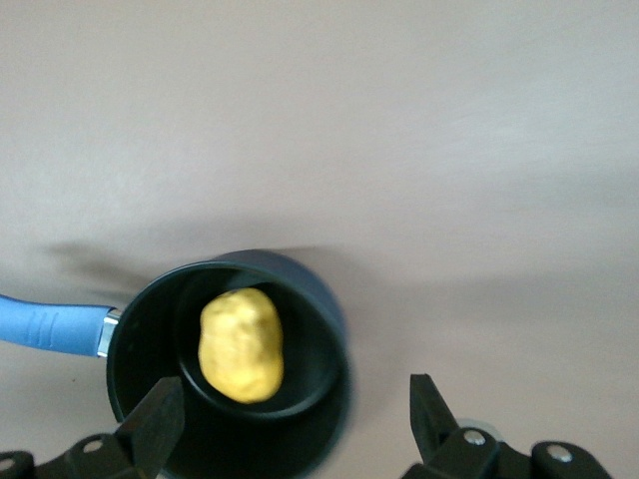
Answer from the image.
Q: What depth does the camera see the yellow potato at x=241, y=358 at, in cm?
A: The yellow potato at x=241, y=358 sits about 28.5 centimetres away.
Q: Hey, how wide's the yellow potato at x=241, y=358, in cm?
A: My estimate is 6.4 centimetres.
